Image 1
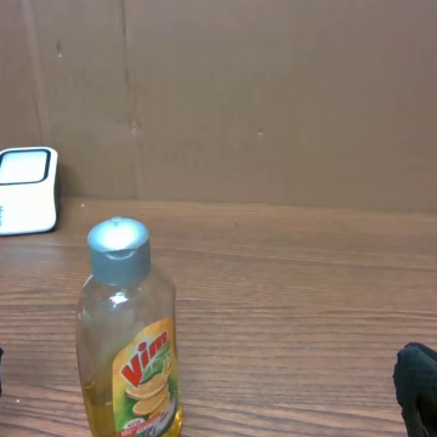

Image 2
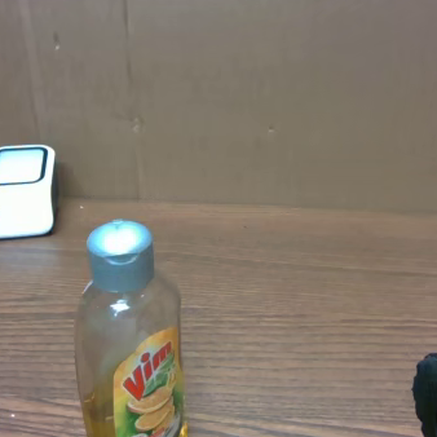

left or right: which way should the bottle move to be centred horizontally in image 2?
right

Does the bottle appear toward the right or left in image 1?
left

